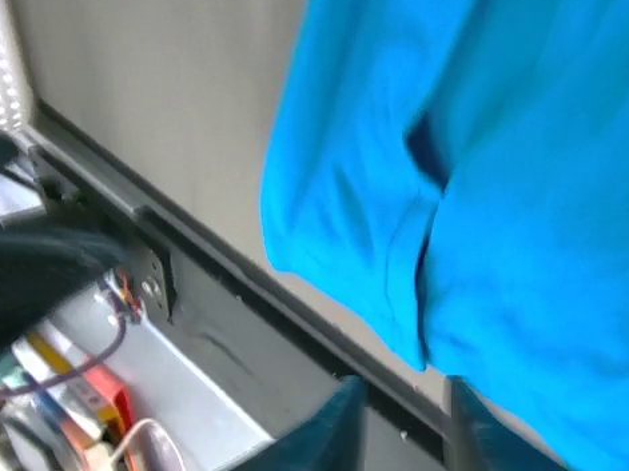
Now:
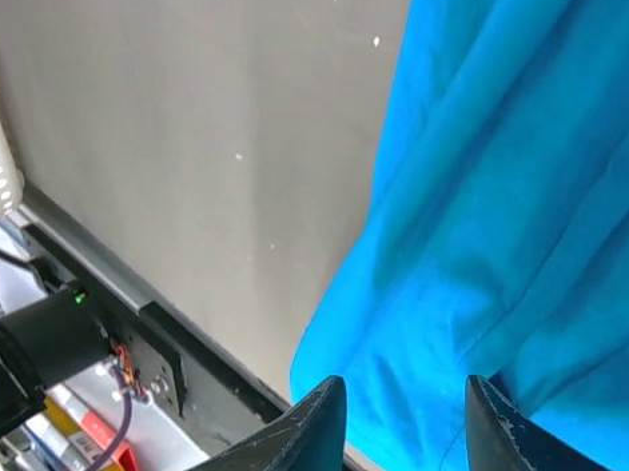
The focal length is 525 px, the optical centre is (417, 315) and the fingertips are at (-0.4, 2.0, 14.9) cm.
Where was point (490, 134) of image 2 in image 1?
out of view
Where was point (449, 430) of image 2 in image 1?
[395, 218]
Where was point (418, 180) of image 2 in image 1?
out of view
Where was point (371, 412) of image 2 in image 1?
[330, 230]
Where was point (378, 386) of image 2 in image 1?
[335, 198]
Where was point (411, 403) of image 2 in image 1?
[364, 206]
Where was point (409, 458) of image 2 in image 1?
[361, 262]
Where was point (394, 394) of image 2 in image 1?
[349, 200]
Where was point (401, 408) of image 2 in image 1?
[354, 212]
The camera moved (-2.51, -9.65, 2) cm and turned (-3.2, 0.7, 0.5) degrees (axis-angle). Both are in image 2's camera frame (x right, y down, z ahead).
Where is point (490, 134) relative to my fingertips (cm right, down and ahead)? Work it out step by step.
Match in image 1: out of view, so can't triangulate
Depth by eye ≈ 13.6 cm
Right of the camera = (x - centre x) · depth / focal length = (490 - 417) · 13.6 / 525 = 1.9 cm
Down from the camera = (y - centre y) · depth / focal length = (134 - 315) · 13.6 / 525 = -4.7 cm
From the fingertips = (right, down, depth) - fingertips = (1.9, -4.7, 13.6) - (-0.4, 2.0, 14.9) = (2.3, -6.7, -1.3) cm
Would the fingertips close on that exact spot? no
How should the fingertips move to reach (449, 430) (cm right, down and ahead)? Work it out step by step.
Match in image 1: (395, 218)
Lens distortion: small
Without the rotation = (395, 218) rotated by (3.2, -0.7, -0.5) degrees = (387, 187)
Disparity in y = 187 - 430 = -243 px
Pixels from centre = 187 - 315 = -128 px
Depth = (focal length · move down - pixels from centre · move ahead) / disparity = (525 · (-9.65) - (-128) · 2) / (-243) = (-5066.25 - (-256)) / (-243) = -4810.25 / (-243) = 19.8 cm
Right of the camera = (x - centre x) · depth / focal length = (449 - 417) · 19.8 / 525 = 1.2 cm
Down from the camera = (y - centre y) · depth / focal length = (430 - 315) · 19.8 / 525 = 4.3 cm
From the fingertips = (right, down, depth) - fingertips = (1.2, 4.3, 19.8) - (-0.4, 2.0, 14.9) = (1.6, 2.3, 4.9) cm
Would the fingertips close on that exact spot? no
